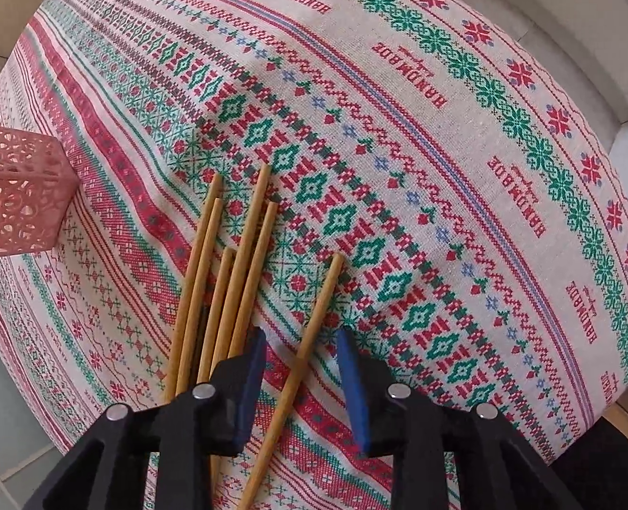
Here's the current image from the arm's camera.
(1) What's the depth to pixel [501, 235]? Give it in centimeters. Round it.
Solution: 11 centimeters
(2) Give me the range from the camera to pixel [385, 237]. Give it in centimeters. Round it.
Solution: 12 centimeters
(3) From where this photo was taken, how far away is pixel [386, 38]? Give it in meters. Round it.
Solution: 0.11 meters
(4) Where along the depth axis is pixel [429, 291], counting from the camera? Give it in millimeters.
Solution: 117 millimeters
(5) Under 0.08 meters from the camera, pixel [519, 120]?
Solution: No
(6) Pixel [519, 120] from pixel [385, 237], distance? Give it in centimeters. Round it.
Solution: 9 centimeters
